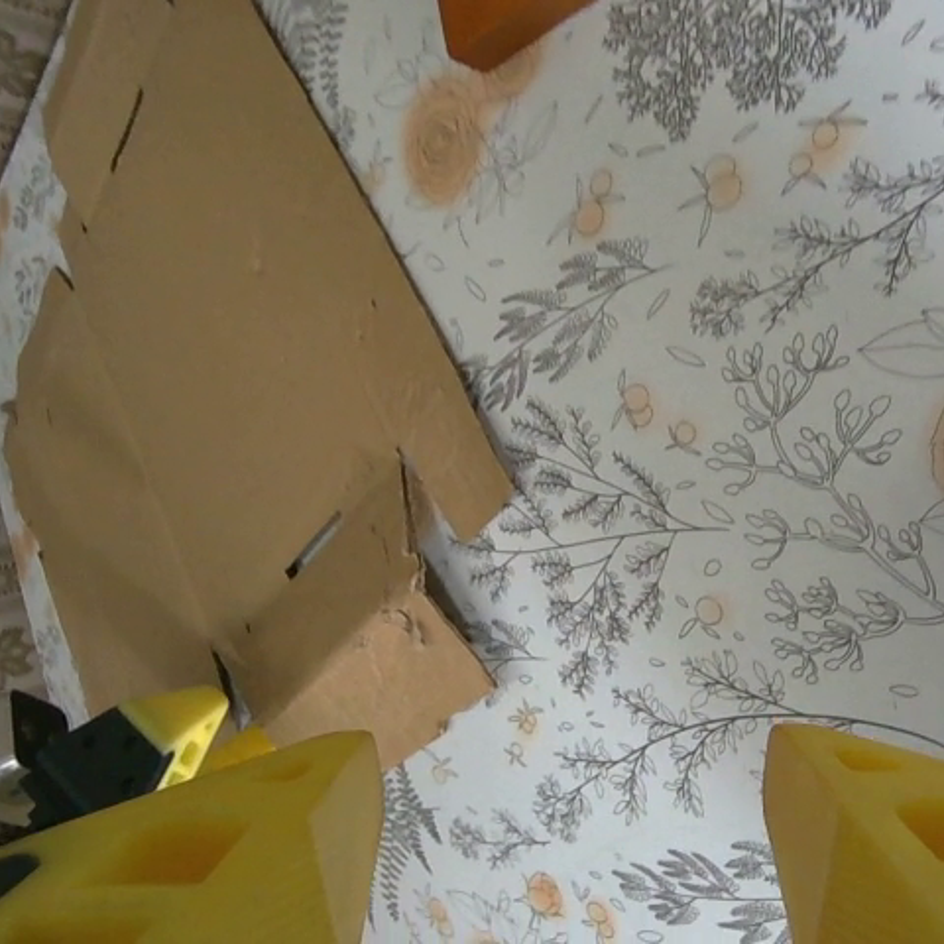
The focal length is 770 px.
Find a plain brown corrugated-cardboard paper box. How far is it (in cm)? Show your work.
Position in the image: (236, 378)
Endpoints: (237, 682), (294, 77)
Span in the image = √((294 - 237)² + (682 - 77)²) = 608 px
Real span ≈ 30.8 cm
Depth = focal length × real span / span in the image = 770 × 30.8 / 608 = 39.0 cm
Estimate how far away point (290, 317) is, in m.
0.359
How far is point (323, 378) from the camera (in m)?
0.348
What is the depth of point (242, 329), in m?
0.387
